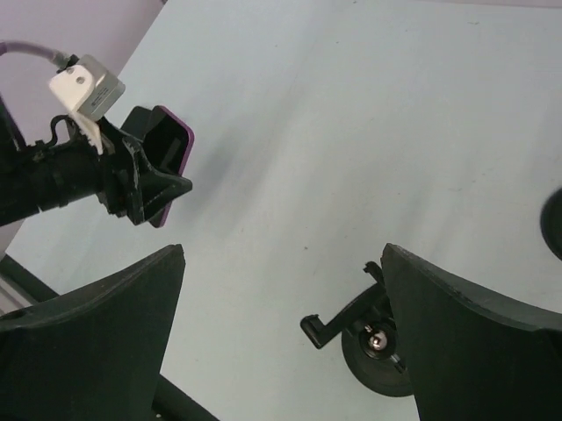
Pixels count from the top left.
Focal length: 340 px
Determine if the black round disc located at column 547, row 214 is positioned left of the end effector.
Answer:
no
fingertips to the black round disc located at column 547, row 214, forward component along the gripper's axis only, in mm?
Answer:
161
